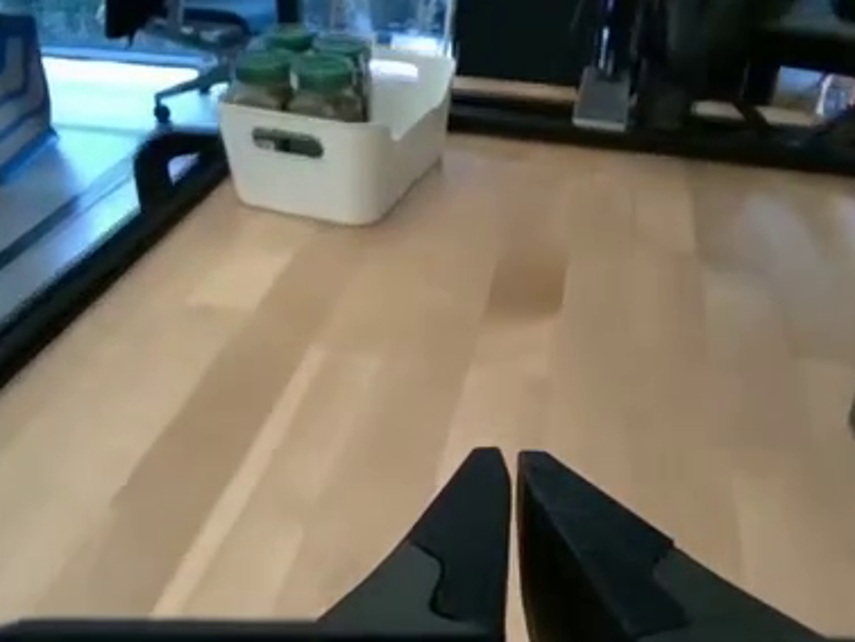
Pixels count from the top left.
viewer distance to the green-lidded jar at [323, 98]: 51.0 centimeters
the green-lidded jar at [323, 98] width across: 4.1 centimeters
